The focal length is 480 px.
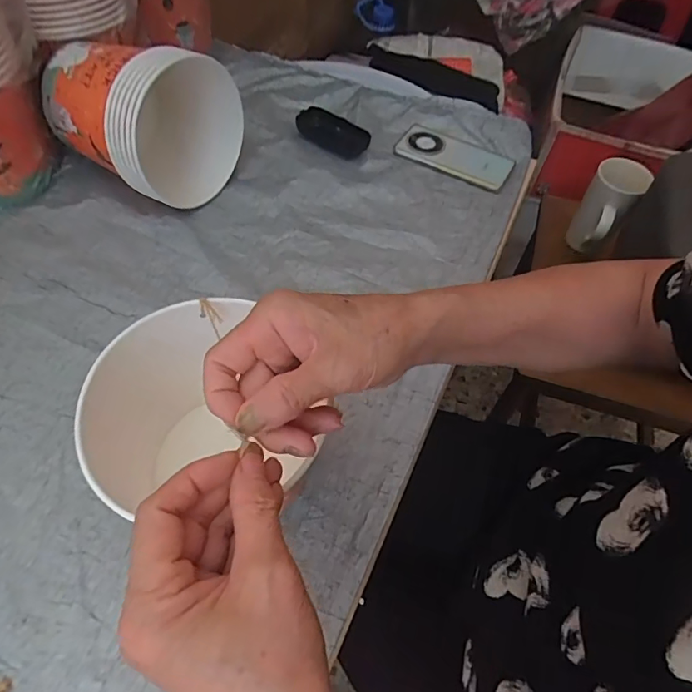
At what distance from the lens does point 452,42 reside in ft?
3.701

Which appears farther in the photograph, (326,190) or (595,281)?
(326,190)

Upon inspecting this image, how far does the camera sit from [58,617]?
1.164 ft

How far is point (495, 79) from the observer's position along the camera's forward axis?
1.038 meters

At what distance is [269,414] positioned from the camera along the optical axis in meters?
0.246

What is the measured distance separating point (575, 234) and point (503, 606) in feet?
2.156

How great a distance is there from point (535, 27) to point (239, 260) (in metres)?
1.143

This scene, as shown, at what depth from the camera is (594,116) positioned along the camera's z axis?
4.930ft

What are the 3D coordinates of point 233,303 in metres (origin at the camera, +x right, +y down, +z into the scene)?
(-0.084, -0.032, 0.359)

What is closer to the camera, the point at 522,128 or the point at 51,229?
the point at 51,229

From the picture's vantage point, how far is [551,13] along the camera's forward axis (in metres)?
1.193

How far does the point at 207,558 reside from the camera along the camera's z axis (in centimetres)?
23.9

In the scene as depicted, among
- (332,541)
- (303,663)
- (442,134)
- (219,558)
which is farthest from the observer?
(442,134)

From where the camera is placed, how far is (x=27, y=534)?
382mm

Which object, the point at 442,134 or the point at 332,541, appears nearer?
the point at 332,541

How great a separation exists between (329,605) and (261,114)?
638 millimetres

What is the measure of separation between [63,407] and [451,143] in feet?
1.958

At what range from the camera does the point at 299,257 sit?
55.7 cm

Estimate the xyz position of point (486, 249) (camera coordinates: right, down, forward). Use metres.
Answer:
(0.170, -0.117, 0.583)

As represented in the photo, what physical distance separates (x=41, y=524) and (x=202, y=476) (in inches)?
9.79

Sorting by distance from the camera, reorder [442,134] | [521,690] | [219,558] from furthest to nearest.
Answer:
[442,134]
[521,690]
[219,558]

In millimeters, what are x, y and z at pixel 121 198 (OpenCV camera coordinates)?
(-275, -181, 587)

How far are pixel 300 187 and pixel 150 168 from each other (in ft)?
0.630
